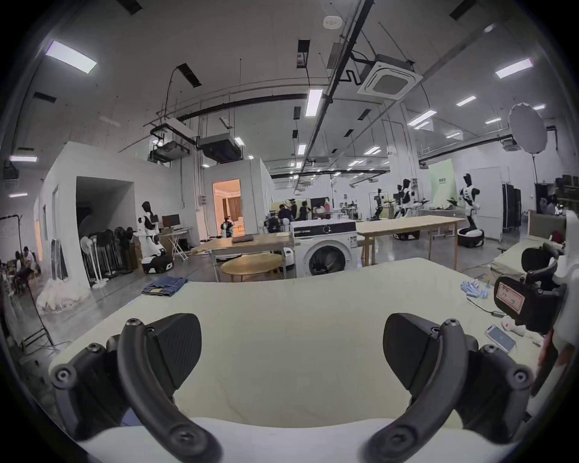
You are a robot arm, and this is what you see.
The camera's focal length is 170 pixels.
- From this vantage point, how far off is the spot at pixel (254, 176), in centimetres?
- About 612.6 centimetres.
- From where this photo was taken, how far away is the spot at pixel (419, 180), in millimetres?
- The spot at pixel (419, 180) sits about 5181 millimetres away.
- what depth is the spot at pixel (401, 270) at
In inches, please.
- It's about 36.2 inches away.
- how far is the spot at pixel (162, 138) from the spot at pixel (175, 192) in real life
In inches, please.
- Looks like 79.2 inches.
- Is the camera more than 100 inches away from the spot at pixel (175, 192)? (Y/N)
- Y.
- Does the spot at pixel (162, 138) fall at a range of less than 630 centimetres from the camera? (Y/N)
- Y.
